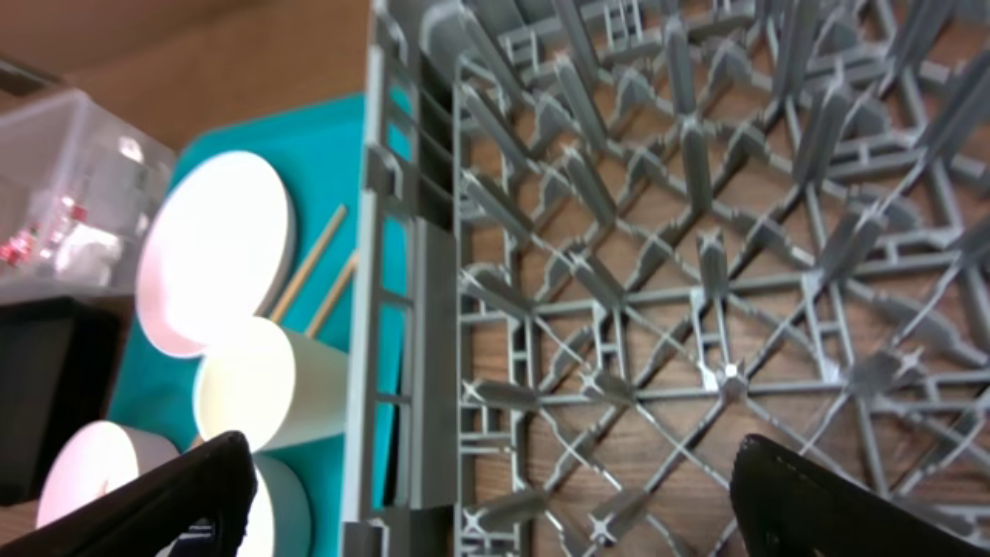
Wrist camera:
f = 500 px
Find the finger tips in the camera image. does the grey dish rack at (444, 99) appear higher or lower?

Higher

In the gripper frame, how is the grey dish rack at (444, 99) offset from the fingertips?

3.6 cm left, 3.6 cm up, 31.4 cm forward

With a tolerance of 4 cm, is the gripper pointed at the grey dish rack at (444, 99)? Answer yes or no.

No

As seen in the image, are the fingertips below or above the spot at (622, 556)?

Above

